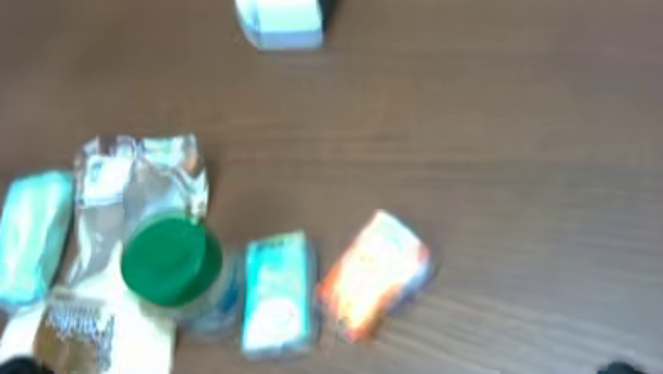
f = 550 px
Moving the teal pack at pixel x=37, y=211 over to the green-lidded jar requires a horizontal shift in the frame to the right.
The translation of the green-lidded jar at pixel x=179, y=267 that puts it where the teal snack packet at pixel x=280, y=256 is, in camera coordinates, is 6.1cm right, 0.1cm up and 4.4cm forward.
